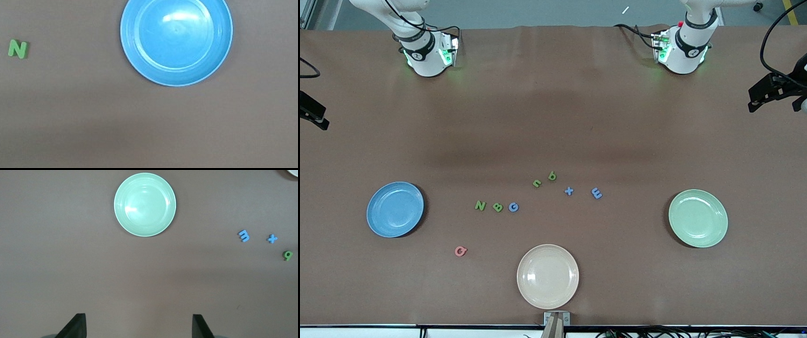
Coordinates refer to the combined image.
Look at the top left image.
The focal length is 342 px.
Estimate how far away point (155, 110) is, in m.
0.631
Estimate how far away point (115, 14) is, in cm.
62.2
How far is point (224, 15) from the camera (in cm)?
60.6
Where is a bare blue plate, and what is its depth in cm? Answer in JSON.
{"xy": [177, 29], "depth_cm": 62.0}
